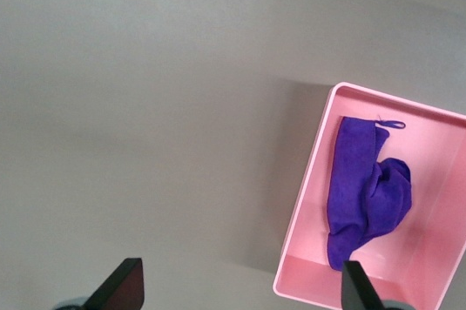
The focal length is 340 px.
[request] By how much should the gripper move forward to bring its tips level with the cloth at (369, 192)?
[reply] 0.341 meters.
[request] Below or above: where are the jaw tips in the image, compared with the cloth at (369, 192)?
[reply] Below.
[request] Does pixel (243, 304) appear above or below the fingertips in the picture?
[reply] Below.
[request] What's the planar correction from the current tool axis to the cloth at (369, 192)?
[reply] Right: 0.167 meters, down: 0.051 meters.
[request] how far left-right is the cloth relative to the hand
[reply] Right: 0.167 meters.
